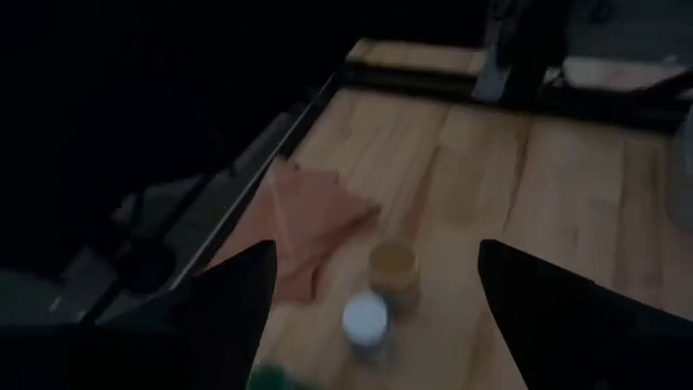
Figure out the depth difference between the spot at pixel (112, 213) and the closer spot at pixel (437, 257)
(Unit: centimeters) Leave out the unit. 129.9
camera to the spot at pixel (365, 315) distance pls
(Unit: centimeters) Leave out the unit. 34.6
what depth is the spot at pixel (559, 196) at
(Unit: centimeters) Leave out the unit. 51.2
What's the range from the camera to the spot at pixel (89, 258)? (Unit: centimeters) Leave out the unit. 169.3
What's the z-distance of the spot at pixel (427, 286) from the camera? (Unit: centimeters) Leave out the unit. 46.3
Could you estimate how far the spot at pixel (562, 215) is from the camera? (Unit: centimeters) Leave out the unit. 49.2
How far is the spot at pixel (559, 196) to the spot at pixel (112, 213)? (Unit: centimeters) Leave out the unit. 199.0
